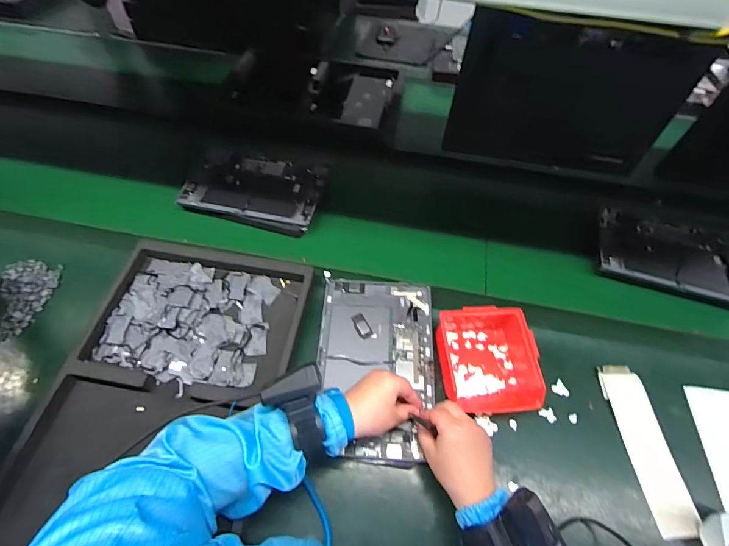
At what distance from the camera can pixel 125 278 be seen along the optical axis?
0.565m

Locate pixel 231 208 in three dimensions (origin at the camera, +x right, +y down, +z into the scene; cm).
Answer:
(-24.1, -11.8, 66.9)

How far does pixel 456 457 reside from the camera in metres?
0.401

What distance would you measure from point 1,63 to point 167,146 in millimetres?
587

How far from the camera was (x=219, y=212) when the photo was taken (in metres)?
0.668

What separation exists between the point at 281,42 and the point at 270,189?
545 millimetres

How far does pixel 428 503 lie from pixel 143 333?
447 millimetres

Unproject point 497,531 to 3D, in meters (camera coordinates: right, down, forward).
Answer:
(0.133, 0.259, 0.369)

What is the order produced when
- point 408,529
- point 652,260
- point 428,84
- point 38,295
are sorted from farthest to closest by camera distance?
point 428,84, point 652,260, point 38,295, point 408,529

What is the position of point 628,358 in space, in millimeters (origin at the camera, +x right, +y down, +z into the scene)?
(387, 125, 541)

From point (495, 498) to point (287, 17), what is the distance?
1.126 metres

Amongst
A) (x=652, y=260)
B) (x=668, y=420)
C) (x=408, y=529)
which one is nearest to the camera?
(x=408, y=529)

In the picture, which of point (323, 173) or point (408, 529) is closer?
point (408, 529)

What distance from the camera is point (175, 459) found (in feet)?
1.136

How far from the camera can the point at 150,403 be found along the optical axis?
491 mm

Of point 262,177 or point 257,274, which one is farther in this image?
point 262,177

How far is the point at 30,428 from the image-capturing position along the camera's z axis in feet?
1.472

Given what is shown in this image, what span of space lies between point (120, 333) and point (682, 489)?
0.766 metres

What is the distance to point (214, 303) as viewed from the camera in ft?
1.831

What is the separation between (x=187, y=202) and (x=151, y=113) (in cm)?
74.8

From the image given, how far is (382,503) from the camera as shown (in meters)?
0.451

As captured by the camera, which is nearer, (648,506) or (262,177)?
(648,506)

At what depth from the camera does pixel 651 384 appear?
51.9cm
